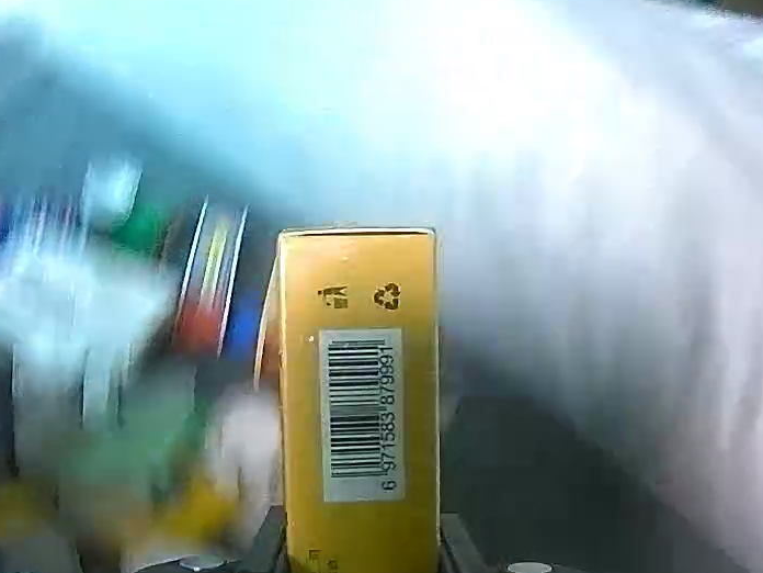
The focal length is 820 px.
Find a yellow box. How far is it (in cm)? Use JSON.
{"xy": [354, 291], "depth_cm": 11.0}
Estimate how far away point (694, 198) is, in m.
0.515
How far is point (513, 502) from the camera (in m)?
0.472
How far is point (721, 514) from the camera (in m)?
0.477
